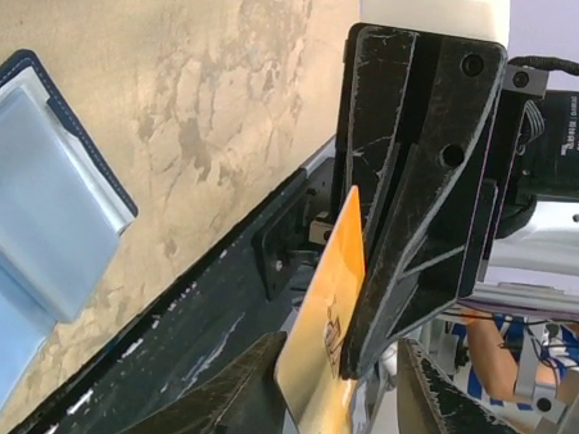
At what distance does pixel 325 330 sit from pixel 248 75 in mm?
340

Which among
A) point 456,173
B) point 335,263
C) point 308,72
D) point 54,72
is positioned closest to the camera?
point 335,263

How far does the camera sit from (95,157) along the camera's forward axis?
0.30m

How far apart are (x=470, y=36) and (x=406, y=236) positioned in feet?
0.26

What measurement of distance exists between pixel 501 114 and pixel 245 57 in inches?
10.86

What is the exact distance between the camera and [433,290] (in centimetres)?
21.7

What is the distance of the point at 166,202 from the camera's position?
370mm

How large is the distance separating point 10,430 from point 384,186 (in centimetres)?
21.6

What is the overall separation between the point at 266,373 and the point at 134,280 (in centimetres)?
24.6

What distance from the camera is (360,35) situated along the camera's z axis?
20.1 cm

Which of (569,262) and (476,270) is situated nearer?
(476,270)

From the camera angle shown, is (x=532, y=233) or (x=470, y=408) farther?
(x=532, y=233)

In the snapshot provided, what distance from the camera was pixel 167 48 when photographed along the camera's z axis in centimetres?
35.6

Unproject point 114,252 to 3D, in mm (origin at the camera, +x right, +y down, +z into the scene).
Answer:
(-97, 21, 330)

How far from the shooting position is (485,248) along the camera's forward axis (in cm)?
22.5

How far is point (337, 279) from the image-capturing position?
0.15 meters

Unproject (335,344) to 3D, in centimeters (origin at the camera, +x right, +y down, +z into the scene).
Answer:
(1.4, 3.7, 15.7)

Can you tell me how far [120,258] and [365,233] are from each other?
0.648 feet

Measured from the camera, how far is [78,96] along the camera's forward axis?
0.968 feet

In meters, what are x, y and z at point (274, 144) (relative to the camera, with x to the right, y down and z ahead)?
(-0.012, -0.065, 0.511)

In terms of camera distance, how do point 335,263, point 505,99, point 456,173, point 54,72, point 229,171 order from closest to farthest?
point 335,263
point 456,173
point 505,99
point 54,72
point 229,171

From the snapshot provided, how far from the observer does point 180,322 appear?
15.35 inches
